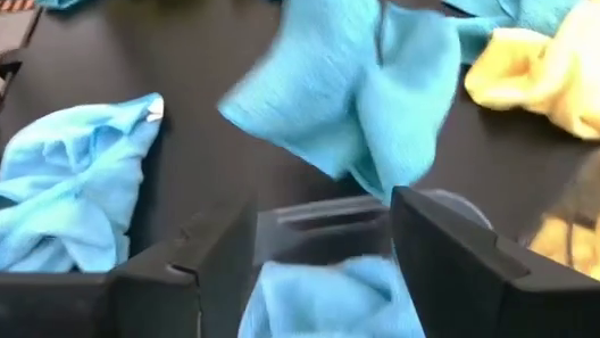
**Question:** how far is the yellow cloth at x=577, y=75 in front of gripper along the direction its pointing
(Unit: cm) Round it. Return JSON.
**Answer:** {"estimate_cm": 22}

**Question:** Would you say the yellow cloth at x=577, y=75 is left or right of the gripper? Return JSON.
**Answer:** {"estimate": "right"}

